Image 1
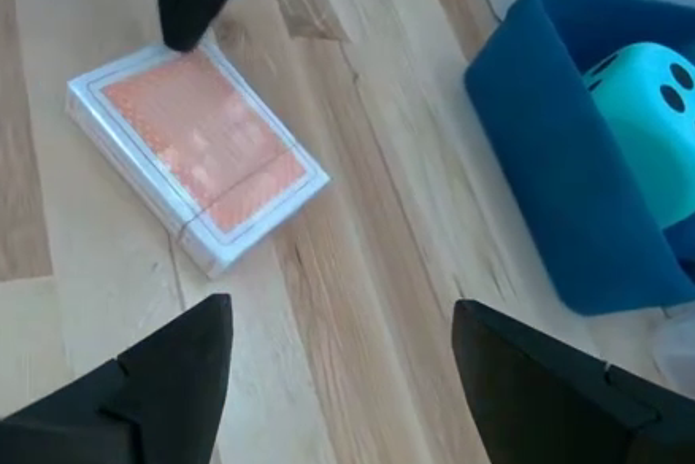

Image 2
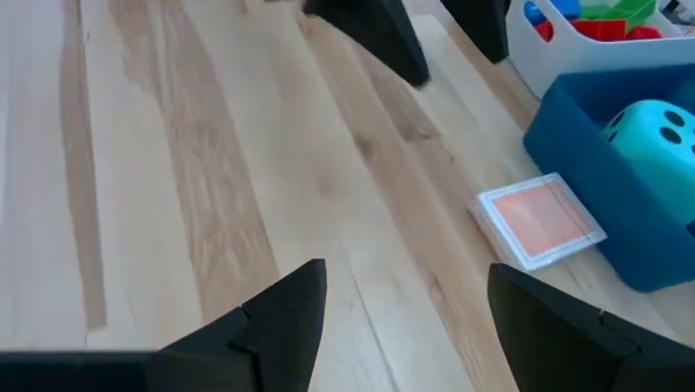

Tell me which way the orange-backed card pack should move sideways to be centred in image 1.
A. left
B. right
B.
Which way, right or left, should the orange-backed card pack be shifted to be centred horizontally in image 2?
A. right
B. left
B.
